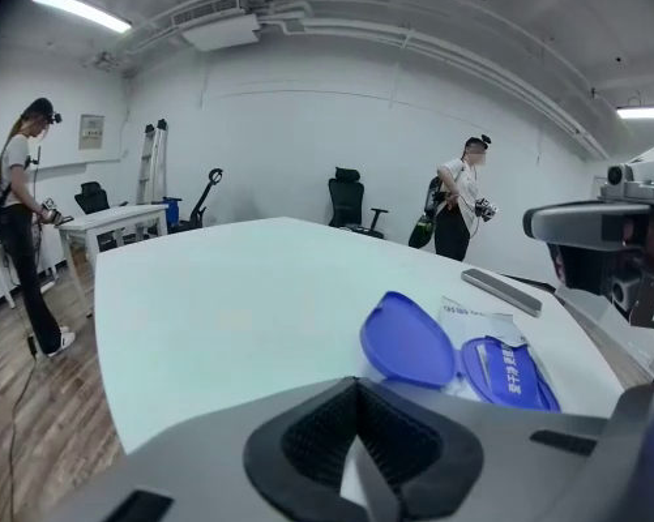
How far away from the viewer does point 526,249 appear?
8.192ft

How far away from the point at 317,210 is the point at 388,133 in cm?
139.5

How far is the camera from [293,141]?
2.477 metres

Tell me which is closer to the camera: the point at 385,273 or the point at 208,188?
the point at 385,273

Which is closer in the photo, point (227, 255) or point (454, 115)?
point (227, 255)

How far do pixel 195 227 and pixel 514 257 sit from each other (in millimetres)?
4823

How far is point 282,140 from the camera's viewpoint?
8.151 feet

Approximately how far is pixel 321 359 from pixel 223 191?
322.9 centimetres

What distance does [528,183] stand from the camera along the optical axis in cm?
217.2

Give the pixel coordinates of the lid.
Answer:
[407, 341]

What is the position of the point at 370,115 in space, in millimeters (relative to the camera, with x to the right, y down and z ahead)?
(499, -1912, 2269)

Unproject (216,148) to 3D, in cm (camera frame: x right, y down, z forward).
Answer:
(-161.6, -164.1, 256.9)

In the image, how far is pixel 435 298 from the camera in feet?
0.815

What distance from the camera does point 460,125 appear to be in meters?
2.125

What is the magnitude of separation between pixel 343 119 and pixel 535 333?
2.902 m

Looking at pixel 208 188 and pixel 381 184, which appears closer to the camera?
pixel 208 188

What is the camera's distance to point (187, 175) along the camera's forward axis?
107.10 inches

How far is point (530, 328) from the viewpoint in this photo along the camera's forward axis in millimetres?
178
